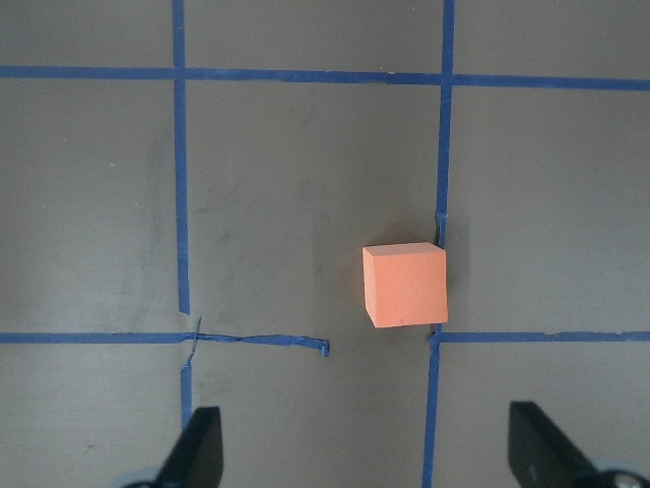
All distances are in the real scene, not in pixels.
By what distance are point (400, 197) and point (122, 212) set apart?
0.250 m

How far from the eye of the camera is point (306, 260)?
434 mm

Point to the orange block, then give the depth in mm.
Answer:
(405, 286), 381 mm

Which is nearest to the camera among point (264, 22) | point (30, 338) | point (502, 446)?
point (264, 22)

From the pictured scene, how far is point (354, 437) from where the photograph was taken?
1.515 feet

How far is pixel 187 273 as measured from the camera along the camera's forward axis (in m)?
0.431

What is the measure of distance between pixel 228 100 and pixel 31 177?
0.185m

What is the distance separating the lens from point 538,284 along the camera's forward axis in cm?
44.7

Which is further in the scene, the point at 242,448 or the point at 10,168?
the point at 242,448

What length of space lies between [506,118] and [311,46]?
0.605 ft

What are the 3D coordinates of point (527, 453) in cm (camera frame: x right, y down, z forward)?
(5.6, 5.8, 13.2)

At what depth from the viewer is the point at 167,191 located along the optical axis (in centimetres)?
42.0

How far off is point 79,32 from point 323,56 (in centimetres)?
20.7

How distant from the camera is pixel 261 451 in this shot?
1.509 ft

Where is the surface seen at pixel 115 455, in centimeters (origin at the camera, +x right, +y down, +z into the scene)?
(-20.4, 20.3, 45.4)

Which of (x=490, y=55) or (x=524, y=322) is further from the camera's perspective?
(x=524, y=322)

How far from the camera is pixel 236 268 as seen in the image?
0.432 meters

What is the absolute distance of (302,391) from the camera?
453mm
